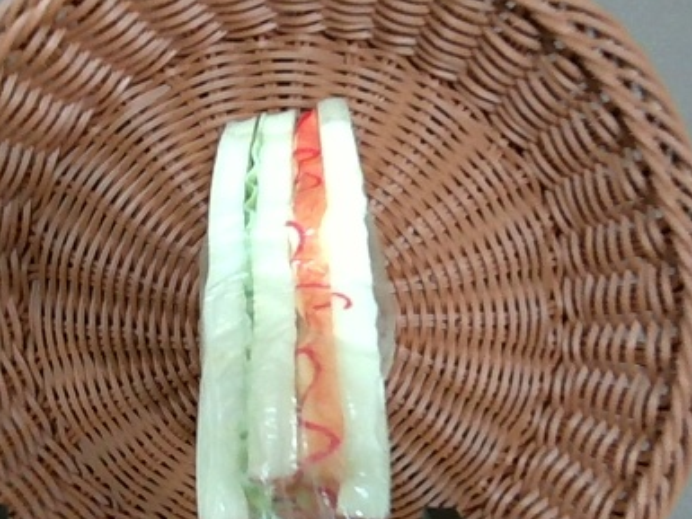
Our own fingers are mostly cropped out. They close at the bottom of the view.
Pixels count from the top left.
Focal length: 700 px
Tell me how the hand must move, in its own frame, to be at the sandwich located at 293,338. right: 0.018 metres / up: 0.036 metres / forward: 0.030 metres
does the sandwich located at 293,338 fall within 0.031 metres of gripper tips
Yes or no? no
